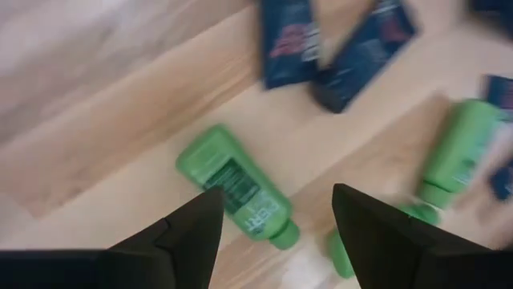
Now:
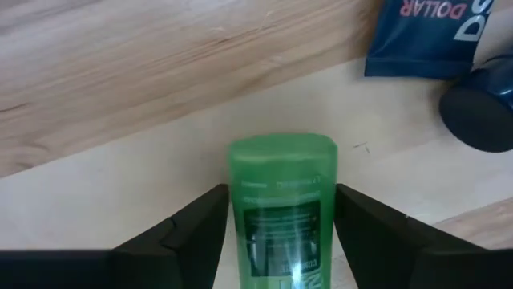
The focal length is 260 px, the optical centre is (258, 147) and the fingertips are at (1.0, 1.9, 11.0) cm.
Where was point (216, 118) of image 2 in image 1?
[185, 135]
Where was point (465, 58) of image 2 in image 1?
[313, 68]
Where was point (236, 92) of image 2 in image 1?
[195, 117]
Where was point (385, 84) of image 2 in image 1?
[280, 90]
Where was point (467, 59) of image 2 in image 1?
[313, 68]
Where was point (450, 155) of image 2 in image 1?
[325, 124]
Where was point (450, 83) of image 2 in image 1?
[313, 81]
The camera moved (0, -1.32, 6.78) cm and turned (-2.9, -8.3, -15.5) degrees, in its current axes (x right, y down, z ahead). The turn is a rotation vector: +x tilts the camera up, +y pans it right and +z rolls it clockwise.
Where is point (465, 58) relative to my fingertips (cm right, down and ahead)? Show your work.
In image 1: (313, 68)
Lens distortion: small
Corrected for the turn = (313, 68) rotated by (2.9, 8.3, 15.5) degrees = (377, 73)
Disparity in x = 377 - 465 = -88 px
Pixels from centre = 377 - 258 = 119 px
Depth = (focal length × move right - pixels from centre × move ahead) / disparity = (260 × 0 - 119 × 6.78) / (-88) = (0 - 806.82) / (-88) = -806.82 / (-88) = 9.2 cm
Right of the camera = (x - centre x) × depth / focal length = (465 - 258) × 9.2 / 260 = 7.3 cm
Down from the camera = (y - centre y) × depth / focal length = (58 - 147) × 9.2 / 260 = -3.1 cm
From the fingertips = (right, down, depth) - fingertips = (7.3, -3.1, 9.2) - (1.0, 1.9, 11.0) = (6.3, -5.0, -1.8) cm
Would closing now pinch that exact spot? no
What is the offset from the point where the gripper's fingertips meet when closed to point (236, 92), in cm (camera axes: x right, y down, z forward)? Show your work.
In image 1: (195, 117)
Lens distortion: small
Corrected for the turn = (195, 117) rotated by (2.9, 8.3, 15.5) degrees = (245, 94)
Disparity in x = 245 - 236 = 9 px, too small to triangulate
Depth ≈ 9.2 cm
Right of the camera = (x - centre x) × depth / focal length = (236 - 258) × 9.2 / 260 = -0.8 cm
Down from the camera = (y - centre y) × depth / focal length = (92 - 147) × 9.2 / 260 = -1.9 cm
From the fingertips = (right, down, depth) - fingertips = (-0.8, -1.9, 9.2) - (1.0, 1.9, 11.0) = (-1.8, -3.8, -1.8) cm
Would closing now pinch that exact spot? no
